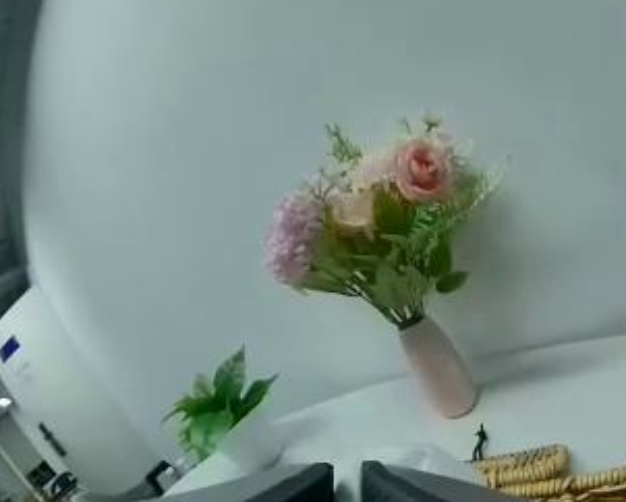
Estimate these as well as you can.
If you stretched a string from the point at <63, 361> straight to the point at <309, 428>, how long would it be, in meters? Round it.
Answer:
2.70 meters
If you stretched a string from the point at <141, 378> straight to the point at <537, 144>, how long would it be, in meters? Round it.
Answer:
1.54 meters
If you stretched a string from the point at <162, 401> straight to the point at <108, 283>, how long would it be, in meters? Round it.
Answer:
0.56 meters
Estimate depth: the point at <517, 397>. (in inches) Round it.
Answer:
11 inches
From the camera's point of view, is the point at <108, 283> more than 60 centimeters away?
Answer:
yep
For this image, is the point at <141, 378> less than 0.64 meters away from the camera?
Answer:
nope
